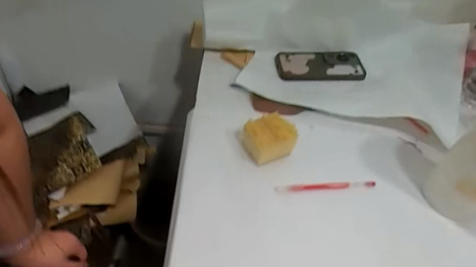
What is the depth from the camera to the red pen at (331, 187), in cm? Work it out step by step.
Edges: (275, 189), (376, 183)
True span across the view ≈ 14.2 cm
Span in the image = √((376 − 275)² + (189 − 183)²) = 101 px
Focal length ≈ 340 px
Distance from the camera = focal length × true span ÷ span in the image = 340 × 14.2 ÷ 101 = 47.8 cm
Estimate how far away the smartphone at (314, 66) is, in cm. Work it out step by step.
Edges: (275, 66), (363, 66)
True span across the view ≈ 16.9 cm
Span in the image = 363 − 275 = 88 px
Distance from the camera = focal length × true span ÷ span in the image = 340 × 16.9 ÷ 88 = 65.3 cm
